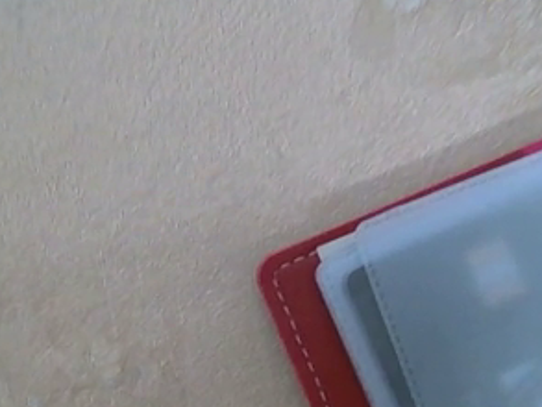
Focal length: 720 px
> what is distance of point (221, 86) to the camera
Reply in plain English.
The depth is 15.2 cm.
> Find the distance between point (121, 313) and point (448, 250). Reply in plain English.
Just about 6.6 cm.
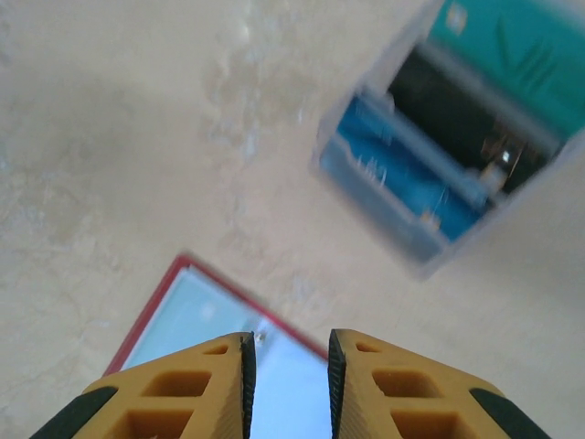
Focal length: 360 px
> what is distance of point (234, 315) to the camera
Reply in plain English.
The depth is 23.2 cm.
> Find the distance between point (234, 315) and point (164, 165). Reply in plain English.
Just about 12.6 cm.
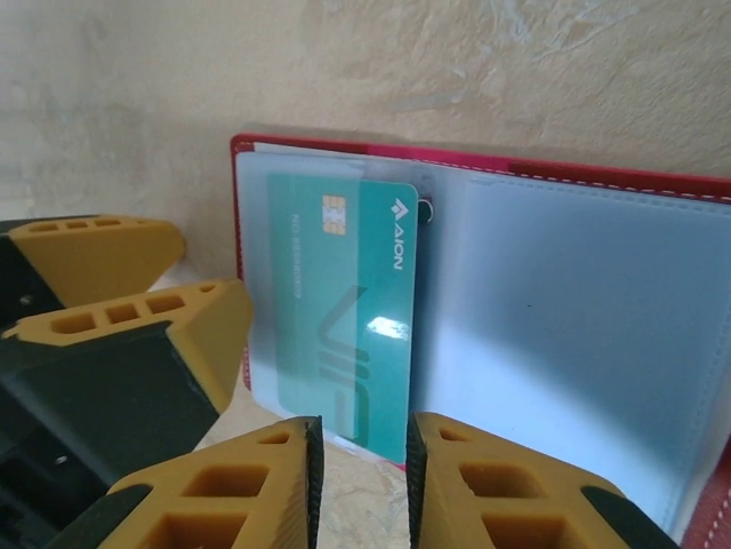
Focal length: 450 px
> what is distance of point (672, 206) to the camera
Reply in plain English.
The depth is 8.3 cm.
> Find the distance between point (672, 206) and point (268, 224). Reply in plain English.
Just about 11.0 cm.
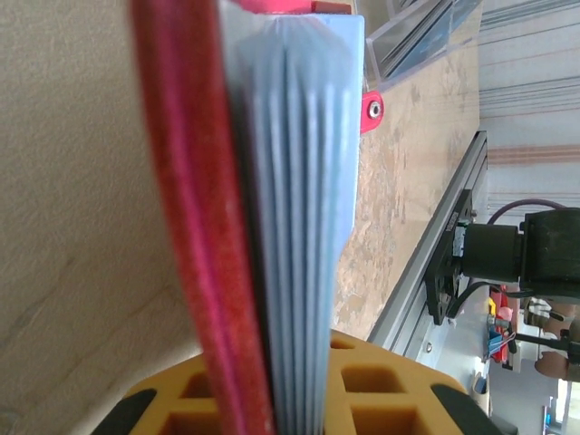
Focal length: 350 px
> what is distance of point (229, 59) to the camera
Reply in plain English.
The depth is 3.8 cm.
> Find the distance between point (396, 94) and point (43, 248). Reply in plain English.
Just about 24.1 cm.
